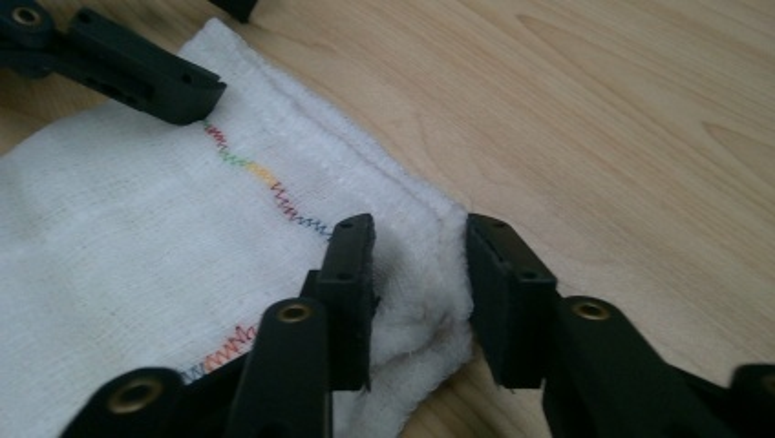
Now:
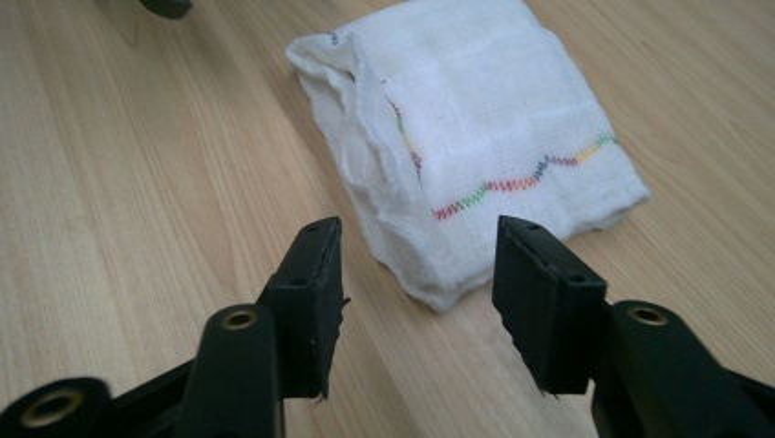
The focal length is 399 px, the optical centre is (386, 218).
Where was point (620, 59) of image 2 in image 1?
[479, 66]
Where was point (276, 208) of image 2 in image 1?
out of view
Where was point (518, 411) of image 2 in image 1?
out of view
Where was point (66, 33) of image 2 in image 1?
out of view
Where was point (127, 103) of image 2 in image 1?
out of view
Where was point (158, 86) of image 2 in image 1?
out of view
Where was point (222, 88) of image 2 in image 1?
out of view
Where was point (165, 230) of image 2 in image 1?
out of view
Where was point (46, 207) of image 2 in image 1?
out of view
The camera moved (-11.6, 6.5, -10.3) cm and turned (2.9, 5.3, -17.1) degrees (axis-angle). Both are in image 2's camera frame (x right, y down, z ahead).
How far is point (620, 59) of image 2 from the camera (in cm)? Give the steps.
Same point in image 1: (479, 66)
Lens distortion: small
Corrected for the turn = (479, 66) rotated by (-2.9, -5.3, 17.1) degrees = (476, 119)
Disparity in x = 476 - 620 = -144 px
Pixels from centre = 476 - 386 = 90 px
Depth = (focal length · move right - pixels from centre · move ahead) / disparity = (399 · (-11.6) - 90 · (-10.3)) / (-144) = (-4628.4 - (-927)) / (-144) = -3701.4 / (-144) = 25.7 cm
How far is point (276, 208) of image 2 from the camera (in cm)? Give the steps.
Same point in image 1: out of view, so can't triangulate
Estimated depth ≈ 17.1 cm
